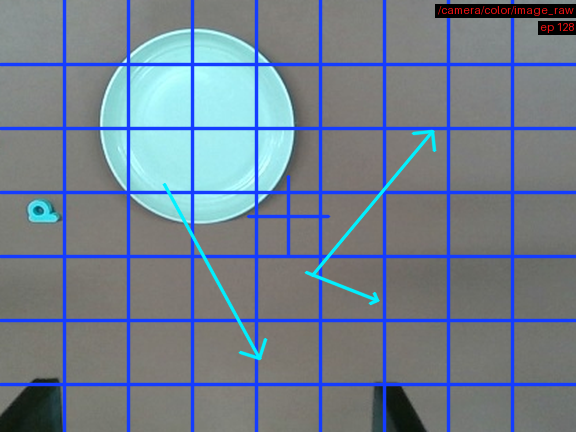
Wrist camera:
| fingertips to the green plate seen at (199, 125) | 43cm. |
